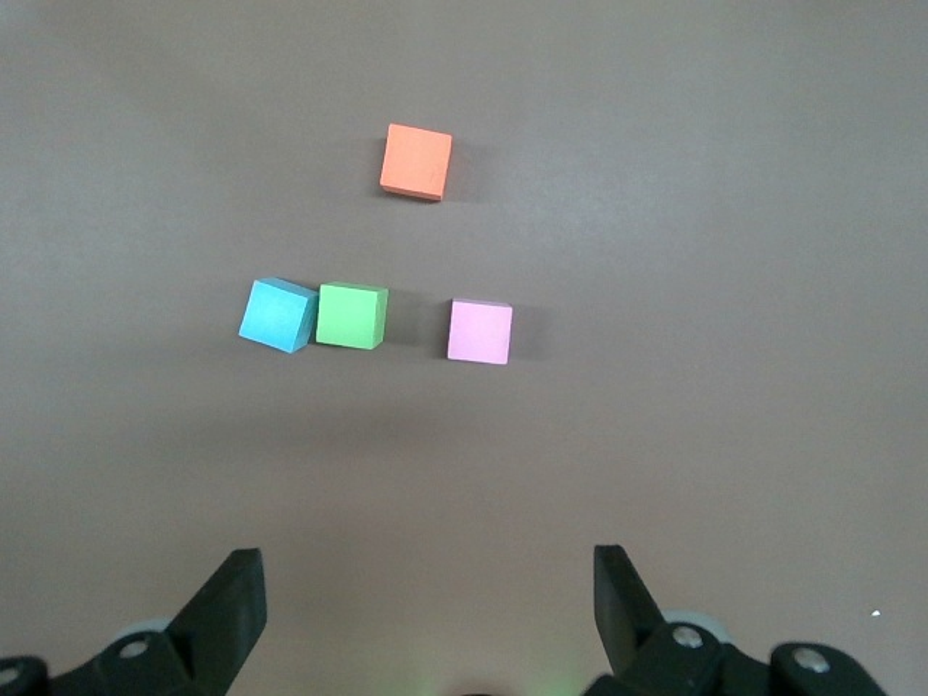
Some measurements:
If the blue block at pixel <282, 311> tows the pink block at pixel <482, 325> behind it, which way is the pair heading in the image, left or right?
left
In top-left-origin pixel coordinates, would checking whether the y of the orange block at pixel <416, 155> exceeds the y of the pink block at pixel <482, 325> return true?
no
